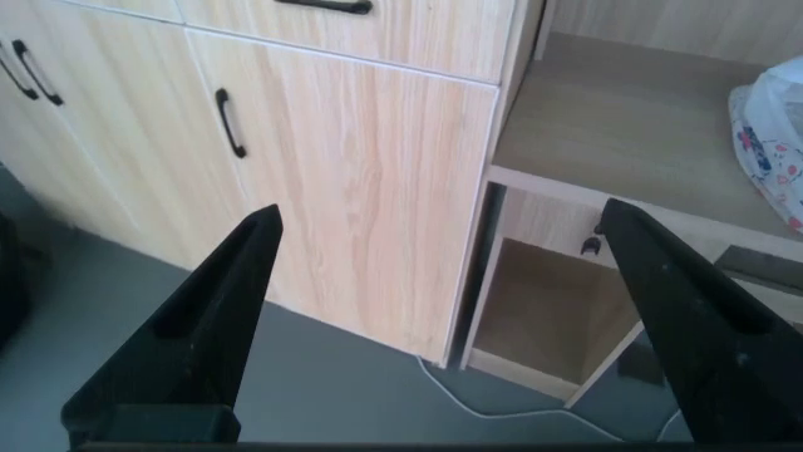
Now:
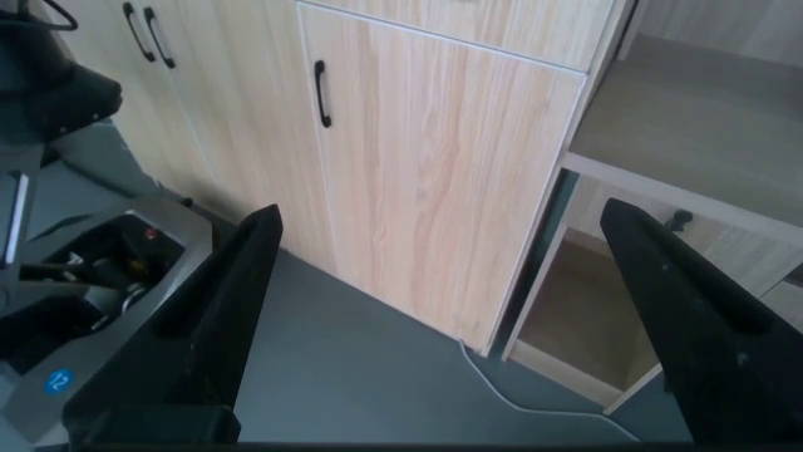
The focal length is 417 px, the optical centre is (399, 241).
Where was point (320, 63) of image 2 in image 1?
[222, 91]
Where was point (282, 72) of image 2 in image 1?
[184, 102]
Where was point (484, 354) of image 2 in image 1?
[443, 366]
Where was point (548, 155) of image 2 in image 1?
[473, 169]
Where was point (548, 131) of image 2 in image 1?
[469, 146]
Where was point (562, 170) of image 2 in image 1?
[489, 183]
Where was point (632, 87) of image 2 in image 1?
[551, 88]
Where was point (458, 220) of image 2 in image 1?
[394, 241]
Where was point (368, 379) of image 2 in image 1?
[325, 411]
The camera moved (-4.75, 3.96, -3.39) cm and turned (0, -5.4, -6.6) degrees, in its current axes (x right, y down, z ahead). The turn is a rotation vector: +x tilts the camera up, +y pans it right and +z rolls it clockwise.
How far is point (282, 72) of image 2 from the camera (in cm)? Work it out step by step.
In image 1: (184, 102)
Lens distortion: small
Corrected for the turn = (184, 102) rotated by (0, 5.4, 6.6) degrees = (248, 87)
Shift in x = 248 - 282 = -34 px
Pixels from centre = 248 - 399 = -151 px
Depth = (focal length · move right - pixels from centre · move ahead) / shift = (417 · (-4.75) - (-151) · (-3.39)) / (-34) = (-1980.75 - 511.89) / (-34) = -2492.64 / (-34) = 73.3 cm
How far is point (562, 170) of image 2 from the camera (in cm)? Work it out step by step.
In image 1: (489, 183)
Lens distortion: small
Corrected for the turn = (489, 183) rotated by (0, 5.4, 6.6) degrees = (537, 195)
Shift in x = 537 - 562 = -25 px
Pixels from centre = 537 - 399 = 138 px
Depth = (focal length · move right - pixels from centre · move ahead) / shift = (417 · (-4.75) - 138 · (-3.39)) / (-25) = (-1980.75 - (-467.82)) / (-25) = -1512.93 / (-25) = 60.5 cm
